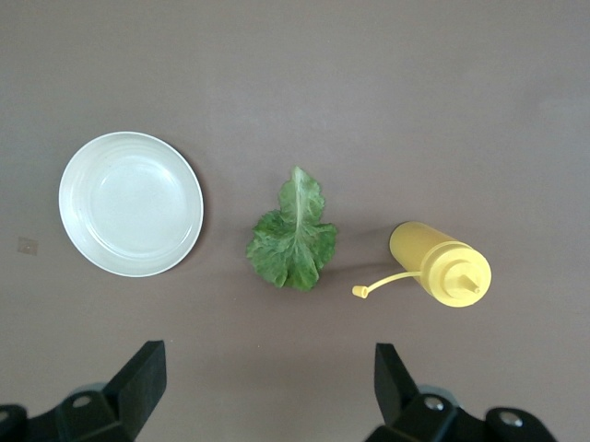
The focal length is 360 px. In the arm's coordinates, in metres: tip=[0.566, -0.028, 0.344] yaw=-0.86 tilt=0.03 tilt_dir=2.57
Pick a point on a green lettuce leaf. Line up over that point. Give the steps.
Green lettuce leaf: pixel (293, 233)
Where the gripper would land: (293, 236)
Error right in the image ≈ 0.001 m
Error up in the image ≈ 0.004 m
Image right, in the arm's axes = (cos(yaw), sin(yaw)) = (cos(-0.86), sin(-0.86)) = (0.652, -0.758)
Image up, in the arm's axes = (-sin(yaw), cos(yaw)) = (0.758, 0.652)
Move = error right × image right + error up × image up = 0.001 × (0.652, -0.758) + 0.004 × (0.758, 0.652) = (0.004, 0.002) m
Goal = tip + move = (0.566, -0.028) + (0.004, 0.002) = (0.570, -0.026) m
Length of the move = √(0.004² + 0.002²) = 0.004 m
Lined up already (within 0.02 m)? 0.004 < 0.02, so yes
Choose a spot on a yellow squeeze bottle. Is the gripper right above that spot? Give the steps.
Yellow squeeze bottle: pixel (441, 265)
Where the gripper would land: (293, 236)
Error right in the image ≈ 0.147 m
Error up in the image ≈ -0.006 m
Image right, in the arm's axes = (cos(yaw), sin(yaw)) = (cos(-0.86), sin(-0.86)) = (0.652, -0.758)
Image up, in the arm's axes = (-sin(yaw), cos(yaw)) = (0.758, 0.652)
Move = error right × image right + error up × image up = 0.147 × (0.652, -0.758) + (-0.006) × (0.758, 0.652) = (0.091, -0.115) m
Goal = tip + move = (0.566, -0.028) + (0.091, -0.115) = (0.657, -0.143) m
Length of the move = √(0.091² + (-0.115)²) = 0.147 m
Lined up (within 0.02 m)? 0.147 ≥ 0.02, so no
